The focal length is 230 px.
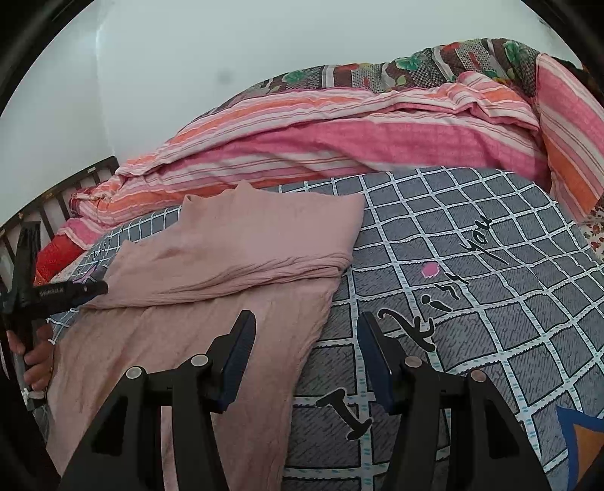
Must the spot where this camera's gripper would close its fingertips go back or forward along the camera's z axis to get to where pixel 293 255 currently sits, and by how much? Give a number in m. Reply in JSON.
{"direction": "forward", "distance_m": 0.075}

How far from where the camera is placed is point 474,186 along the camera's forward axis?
0.800ft

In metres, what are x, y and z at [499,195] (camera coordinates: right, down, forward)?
(0.251, -0.080, 0.217)

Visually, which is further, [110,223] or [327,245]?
[110,223]

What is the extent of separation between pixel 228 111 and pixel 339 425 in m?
0.553

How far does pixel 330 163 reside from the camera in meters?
0.358

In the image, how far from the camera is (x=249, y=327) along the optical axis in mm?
104

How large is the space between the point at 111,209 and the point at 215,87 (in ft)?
1.797

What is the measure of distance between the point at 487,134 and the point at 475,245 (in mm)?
229

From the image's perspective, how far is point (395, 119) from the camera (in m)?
0.307

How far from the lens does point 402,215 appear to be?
9.93 inches

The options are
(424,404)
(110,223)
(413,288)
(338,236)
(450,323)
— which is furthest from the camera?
(110,223)

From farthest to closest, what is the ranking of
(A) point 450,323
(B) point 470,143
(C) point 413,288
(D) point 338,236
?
(B) point 470,143
(D) point 338,236
(C) point 413,288
(A) point 450,323

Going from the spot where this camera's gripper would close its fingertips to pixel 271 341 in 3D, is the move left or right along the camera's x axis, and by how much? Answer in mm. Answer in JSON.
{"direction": "left", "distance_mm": 22}

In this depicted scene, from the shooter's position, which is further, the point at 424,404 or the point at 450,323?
the point at 450,323

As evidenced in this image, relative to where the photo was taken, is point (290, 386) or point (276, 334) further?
point (276, 334)

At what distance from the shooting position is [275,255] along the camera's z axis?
0.685ft

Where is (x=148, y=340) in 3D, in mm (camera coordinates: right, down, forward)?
(-127, 67, 148)

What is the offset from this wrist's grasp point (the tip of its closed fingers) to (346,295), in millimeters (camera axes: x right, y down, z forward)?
(28, -8, 39)

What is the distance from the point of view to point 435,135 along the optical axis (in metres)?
0.285

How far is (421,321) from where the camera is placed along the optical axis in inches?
5.05

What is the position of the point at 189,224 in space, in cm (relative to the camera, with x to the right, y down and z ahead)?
(-20.1, -5.6, 36.1)

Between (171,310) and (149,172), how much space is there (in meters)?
0.498

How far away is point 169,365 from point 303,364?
0.306 ft

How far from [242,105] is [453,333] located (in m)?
0.535

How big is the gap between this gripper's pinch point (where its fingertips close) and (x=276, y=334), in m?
0.023

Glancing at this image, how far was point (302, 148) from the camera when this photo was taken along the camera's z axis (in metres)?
0.360
